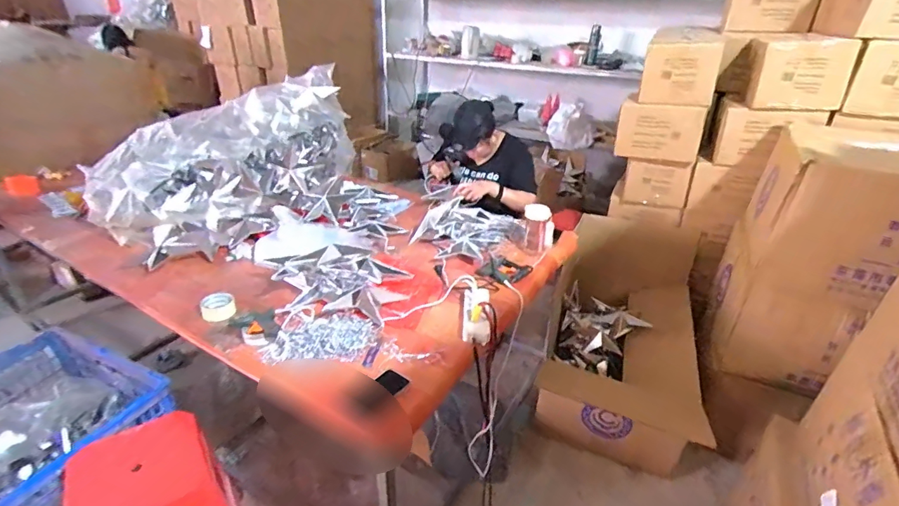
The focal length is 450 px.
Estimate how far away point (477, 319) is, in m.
1.171
